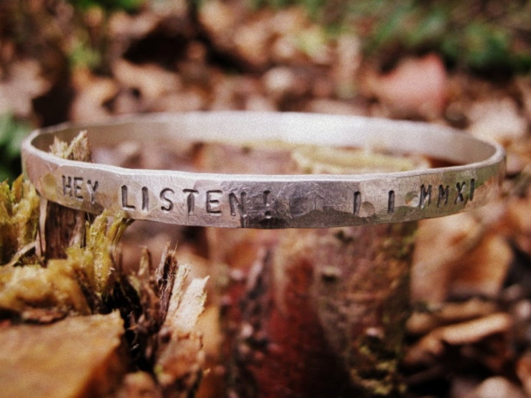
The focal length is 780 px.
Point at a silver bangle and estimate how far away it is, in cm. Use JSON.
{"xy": [269, 189], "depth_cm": 10.4}
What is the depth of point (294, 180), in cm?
10.4
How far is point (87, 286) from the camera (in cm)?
10.1
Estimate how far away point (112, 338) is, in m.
0.093
